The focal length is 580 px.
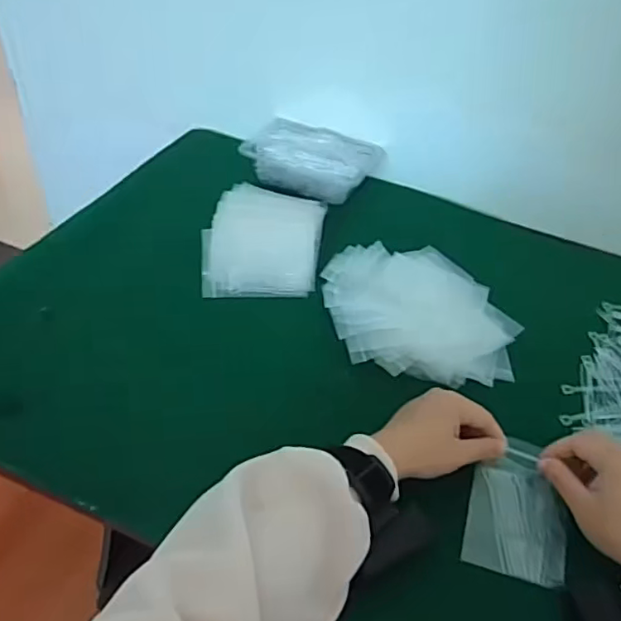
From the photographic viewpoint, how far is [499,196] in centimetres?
87.5

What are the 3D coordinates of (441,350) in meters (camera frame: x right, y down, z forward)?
(0.140, 0.043, 0.617)

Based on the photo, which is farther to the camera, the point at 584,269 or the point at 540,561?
the point at 584,269

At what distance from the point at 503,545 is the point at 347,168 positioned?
1.685ft

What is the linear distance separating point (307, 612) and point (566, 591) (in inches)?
7.86

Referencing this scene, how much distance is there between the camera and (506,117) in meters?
0.82

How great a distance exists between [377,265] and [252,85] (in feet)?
1.42

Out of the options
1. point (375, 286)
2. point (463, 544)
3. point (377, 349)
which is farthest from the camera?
point (375, 286)

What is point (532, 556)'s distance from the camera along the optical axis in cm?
46.5

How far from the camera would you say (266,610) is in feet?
1.28

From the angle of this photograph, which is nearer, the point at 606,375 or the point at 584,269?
the point at 606,375

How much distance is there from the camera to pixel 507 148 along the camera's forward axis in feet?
2.75

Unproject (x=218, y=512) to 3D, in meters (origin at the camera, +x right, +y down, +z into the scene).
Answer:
(-0.069, 0.151, 0.432)

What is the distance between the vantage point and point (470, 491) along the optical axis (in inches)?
19.70

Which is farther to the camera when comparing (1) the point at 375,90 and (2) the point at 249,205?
(1) the point at 375,90

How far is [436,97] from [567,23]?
0.624 ft

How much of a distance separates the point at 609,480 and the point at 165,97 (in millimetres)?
888

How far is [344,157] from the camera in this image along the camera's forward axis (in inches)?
31.82

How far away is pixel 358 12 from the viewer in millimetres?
866

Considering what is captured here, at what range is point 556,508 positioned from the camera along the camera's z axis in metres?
0.48

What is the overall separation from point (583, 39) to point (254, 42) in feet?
1.56

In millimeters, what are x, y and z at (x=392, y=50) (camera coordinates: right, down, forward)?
(123, -387, 869)

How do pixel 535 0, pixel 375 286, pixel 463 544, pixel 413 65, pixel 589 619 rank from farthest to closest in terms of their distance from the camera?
pixel 413 65
pixel 535 0
pixel 375 286
pixel 463 544
pixel 589 619
